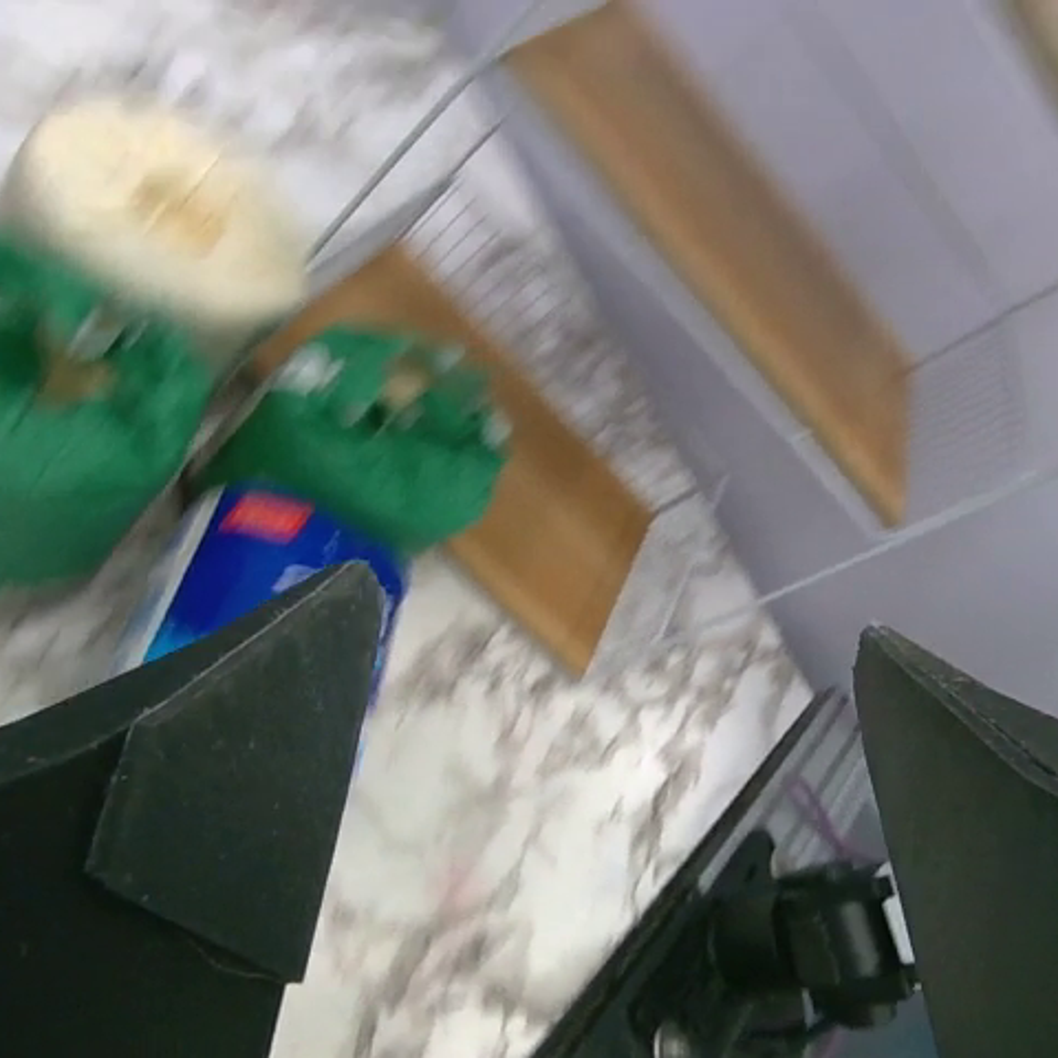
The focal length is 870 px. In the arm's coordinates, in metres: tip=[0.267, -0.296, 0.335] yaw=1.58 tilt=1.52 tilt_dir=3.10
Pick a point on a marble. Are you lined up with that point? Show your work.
Marble: pixel (525, 803)
Where the gripper would land if lowered straight down: (46, 927)
Error right in the image ≈ 0.227 m
Error up in the image ≈ 0.104 m
Image right, in the arm's axes = (cos(yaw), sin(yaw)) = (cos(1.58), sin(1.58)) = (-0.009, 1.000)
Image up, in the arm's axes = (-sin(yaw), cos(yaw)) = (-1.000, -0.009)
Move = error right × image right + error up × image up = 0.227 × (-0.009, 1.000) + 0.104 × (-1.000, -0.009) = (-0.106, 0.226) m
Goal = tip + move = (0.267, -0.296) + (-0.106, 0.226) = (0.161, -0.070) m
Distance to move = √((-0.106)² + 0.226²) = 0.250 m
Lined up (within 0.02 m)? 0.250 ≥ 0.02, so no
